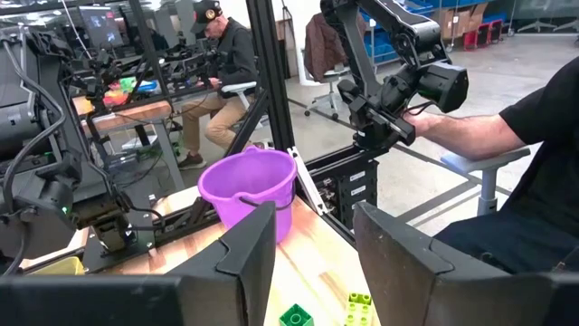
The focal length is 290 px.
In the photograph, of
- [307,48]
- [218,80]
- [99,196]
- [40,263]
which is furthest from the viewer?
[307,48]

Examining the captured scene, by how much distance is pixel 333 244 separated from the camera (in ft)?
1.646

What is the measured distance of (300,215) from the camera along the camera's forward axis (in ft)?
1.919

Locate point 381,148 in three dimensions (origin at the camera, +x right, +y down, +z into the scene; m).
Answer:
(0.226, -0.042, 0.736)

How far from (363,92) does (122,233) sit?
1.823 feet

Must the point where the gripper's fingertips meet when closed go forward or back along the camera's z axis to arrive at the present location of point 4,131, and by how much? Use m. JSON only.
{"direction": "forward", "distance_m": 0.196}

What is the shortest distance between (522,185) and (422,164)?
159.6cm

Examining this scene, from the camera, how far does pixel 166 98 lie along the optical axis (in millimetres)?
1725

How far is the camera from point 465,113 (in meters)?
2.950

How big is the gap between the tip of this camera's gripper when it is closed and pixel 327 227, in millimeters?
446

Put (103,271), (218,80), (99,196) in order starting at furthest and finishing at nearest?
(218,80)
(103,271)
(99,196)

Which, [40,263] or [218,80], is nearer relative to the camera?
[40,263]

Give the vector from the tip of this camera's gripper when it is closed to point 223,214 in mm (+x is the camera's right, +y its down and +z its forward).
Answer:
(-118, 57, 353)

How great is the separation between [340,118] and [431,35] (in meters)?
2.848

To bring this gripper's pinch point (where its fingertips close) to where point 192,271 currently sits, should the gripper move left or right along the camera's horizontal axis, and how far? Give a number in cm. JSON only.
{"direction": "left", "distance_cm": 3.0}

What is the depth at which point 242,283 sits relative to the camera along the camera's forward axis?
6.0 centimetres

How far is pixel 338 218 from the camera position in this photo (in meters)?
0.754

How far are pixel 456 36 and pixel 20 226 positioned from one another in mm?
6165

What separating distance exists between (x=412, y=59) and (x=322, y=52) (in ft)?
9.046

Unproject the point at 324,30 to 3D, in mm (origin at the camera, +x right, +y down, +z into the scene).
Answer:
(344, -1413, 3044)

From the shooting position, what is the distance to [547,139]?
656 mm

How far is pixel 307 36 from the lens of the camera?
3.118m

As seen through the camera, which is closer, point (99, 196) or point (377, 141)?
point (99, 196)

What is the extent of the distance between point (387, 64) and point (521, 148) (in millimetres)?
4426

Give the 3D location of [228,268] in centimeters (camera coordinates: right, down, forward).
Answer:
(-1.3, 2.1, 6.0)

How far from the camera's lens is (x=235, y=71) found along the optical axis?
6.954 feet

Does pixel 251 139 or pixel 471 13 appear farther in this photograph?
pixel 471 13
